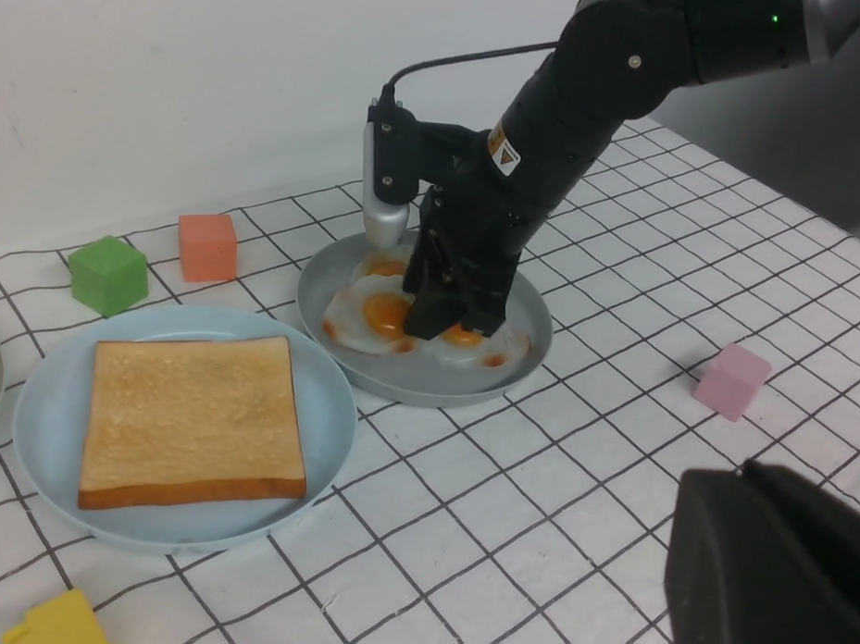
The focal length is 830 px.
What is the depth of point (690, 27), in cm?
39.8
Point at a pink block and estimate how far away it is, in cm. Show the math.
Location: (741, 369)
Endpoints: (713, 410), (750, 352)
Apparent size = √((750 - 713)² + (410 - 352)²) = 69 px
True size ≈ 5.3 cm
Depth = focal length × true size / apparent size = 830 × 5.3 / 69 = 63.8 cm
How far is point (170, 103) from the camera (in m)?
0.629
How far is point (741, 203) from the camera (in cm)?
93.1
